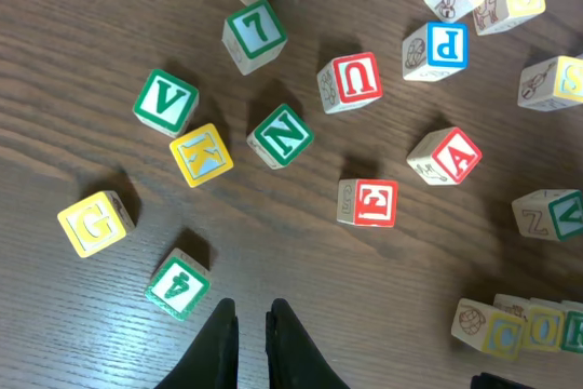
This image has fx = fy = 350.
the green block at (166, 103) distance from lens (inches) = 8
